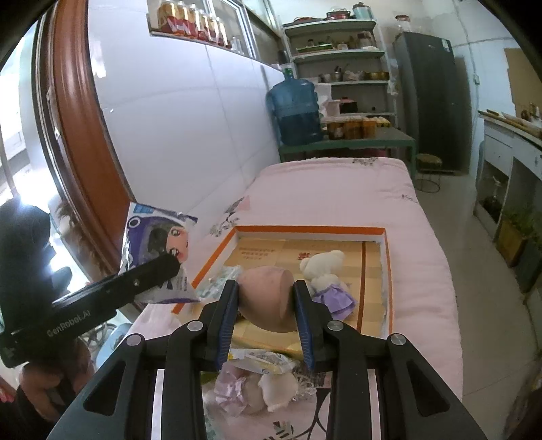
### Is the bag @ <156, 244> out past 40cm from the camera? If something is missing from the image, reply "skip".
no

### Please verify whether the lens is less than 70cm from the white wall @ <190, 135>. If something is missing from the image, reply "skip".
yes

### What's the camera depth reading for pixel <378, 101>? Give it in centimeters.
173.6

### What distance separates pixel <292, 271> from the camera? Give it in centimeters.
33.6

